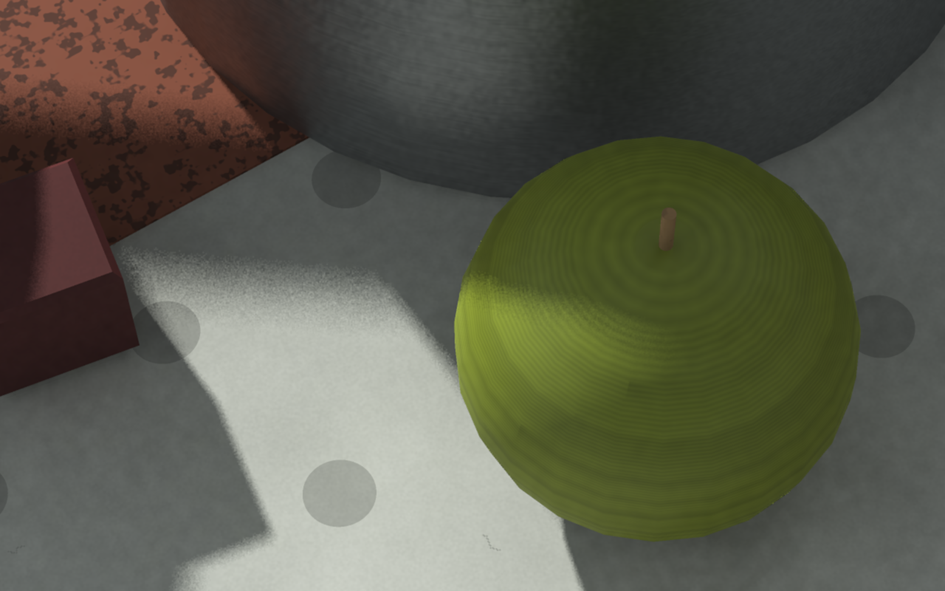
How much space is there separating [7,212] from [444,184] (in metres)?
0.09

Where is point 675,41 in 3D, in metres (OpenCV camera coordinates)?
(0.037, -0.047, 0.495)

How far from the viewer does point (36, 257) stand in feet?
1.66

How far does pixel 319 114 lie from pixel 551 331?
10.0 cm

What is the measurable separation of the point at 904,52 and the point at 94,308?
0.17 meters

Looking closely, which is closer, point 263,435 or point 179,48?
point 263,435

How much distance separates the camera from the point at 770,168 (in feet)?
1.80

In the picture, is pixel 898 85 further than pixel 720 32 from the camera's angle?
Yes

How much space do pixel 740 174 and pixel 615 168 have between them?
2.2cm

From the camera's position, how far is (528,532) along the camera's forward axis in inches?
20.03

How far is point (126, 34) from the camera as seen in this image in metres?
0.56

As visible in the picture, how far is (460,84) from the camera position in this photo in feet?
1.67

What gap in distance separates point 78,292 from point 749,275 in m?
0.13

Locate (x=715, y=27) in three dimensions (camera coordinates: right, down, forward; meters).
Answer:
(0.044, -0.049, 0.494)

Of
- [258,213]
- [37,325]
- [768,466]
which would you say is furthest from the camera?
[258,213]

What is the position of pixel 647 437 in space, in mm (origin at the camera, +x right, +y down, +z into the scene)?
(30, 24, 458)

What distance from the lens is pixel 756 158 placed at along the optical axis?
0.55m

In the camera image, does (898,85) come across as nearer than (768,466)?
No

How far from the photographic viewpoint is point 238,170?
21.56 inches

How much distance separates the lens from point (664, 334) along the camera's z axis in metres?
0.46

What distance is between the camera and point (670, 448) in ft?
1.51

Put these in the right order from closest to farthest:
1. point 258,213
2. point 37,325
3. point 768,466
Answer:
point 768,466 → point 37,325 → point 258,213

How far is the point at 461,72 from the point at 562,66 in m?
0.02
